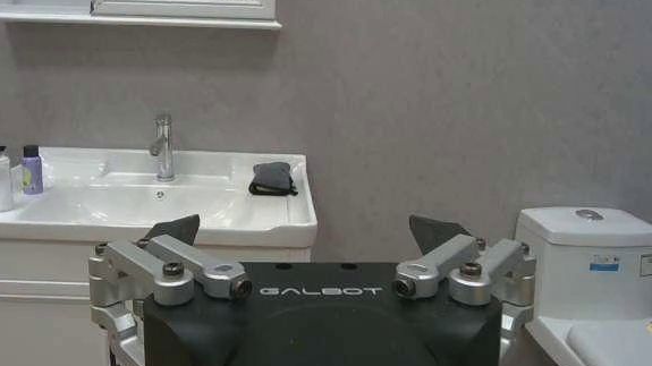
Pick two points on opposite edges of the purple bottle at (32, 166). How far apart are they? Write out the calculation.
Actual size ≈ 12.1 cm
Endpoints: (32, 145), (32, 194)
Size in pixels = 194 - 145 = 49 px
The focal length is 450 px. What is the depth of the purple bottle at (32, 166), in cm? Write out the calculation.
Depth = focal length × actual size / size in pixels = 450 × 12.1 / 49 = 111.1 cm
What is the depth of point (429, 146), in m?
1.326
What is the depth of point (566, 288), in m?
1.200
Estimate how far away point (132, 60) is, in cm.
127.9
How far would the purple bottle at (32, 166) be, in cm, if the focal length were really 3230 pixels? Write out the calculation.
Depth = focal length × actual size / size in pixels = 3230 × 12.1 / 49 = 797.6 cm
